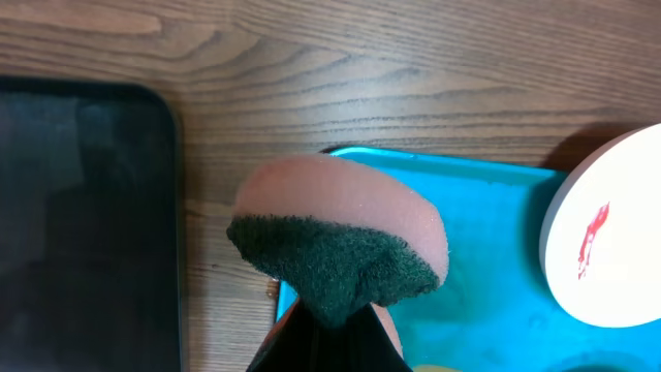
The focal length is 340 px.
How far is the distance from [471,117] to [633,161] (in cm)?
13.5

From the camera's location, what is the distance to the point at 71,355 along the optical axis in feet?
0.850

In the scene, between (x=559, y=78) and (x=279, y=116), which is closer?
(x=279, y=116)

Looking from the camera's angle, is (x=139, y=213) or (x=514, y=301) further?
(x=514, y=301)

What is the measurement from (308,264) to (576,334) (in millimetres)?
374

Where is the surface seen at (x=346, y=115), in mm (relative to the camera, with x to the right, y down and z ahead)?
(11, -55, 256)

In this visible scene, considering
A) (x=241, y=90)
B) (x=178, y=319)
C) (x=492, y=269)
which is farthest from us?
(x=492, y=269)

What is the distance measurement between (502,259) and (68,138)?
1.161 feet

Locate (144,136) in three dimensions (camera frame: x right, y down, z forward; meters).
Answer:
(-0.133, -0.036, 0.236)

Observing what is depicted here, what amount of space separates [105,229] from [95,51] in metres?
0.126

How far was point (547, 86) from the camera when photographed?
0.896ft

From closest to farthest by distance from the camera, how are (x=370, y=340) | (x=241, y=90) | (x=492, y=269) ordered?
(x=370, y=340) → (x=241, y=90) → (x=492, y=269)

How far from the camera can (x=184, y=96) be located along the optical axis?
0.780ft

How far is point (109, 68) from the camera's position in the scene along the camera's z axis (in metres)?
0.228

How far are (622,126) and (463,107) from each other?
0.492 ft

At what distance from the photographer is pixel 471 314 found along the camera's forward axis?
0.302 metres

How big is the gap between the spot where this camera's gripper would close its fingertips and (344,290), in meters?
0.029

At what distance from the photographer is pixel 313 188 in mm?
68

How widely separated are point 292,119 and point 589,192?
24.6cm

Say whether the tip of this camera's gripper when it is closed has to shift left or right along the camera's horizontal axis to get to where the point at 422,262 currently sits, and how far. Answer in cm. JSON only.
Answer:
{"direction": "right", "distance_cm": 2.1}

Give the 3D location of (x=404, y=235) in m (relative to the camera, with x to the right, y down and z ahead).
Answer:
(0.015, 0.010, 0.069)

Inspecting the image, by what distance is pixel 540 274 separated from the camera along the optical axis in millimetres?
303

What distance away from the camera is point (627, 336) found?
330 mm

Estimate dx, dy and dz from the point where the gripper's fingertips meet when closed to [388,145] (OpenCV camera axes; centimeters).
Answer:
(4.6, -6.7, 16.9)

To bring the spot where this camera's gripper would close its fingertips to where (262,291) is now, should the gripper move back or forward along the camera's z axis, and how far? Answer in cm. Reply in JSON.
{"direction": "forward", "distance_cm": 17.8}

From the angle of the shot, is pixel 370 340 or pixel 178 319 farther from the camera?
pixel 178 319

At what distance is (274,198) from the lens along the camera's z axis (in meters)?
0.067
